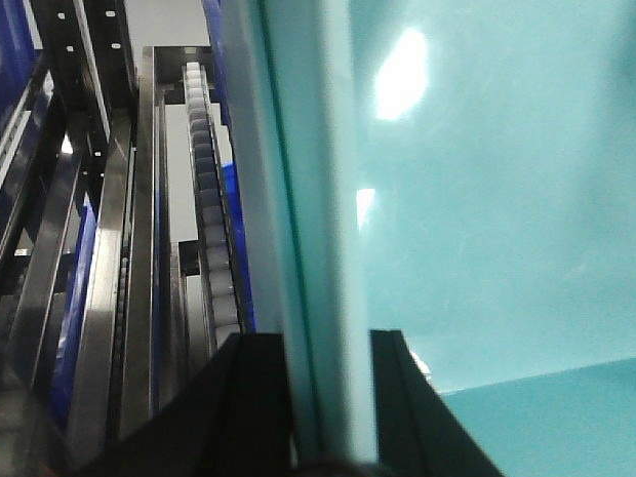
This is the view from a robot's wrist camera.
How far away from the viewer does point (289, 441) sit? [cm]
around 7.7 cm
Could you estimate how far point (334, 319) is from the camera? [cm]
around 7.2 cm
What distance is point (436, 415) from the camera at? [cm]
around 7.9 cm
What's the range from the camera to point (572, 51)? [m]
around 0.188 m
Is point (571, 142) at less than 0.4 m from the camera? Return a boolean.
true
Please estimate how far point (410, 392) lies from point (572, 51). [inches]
around 6.3 in
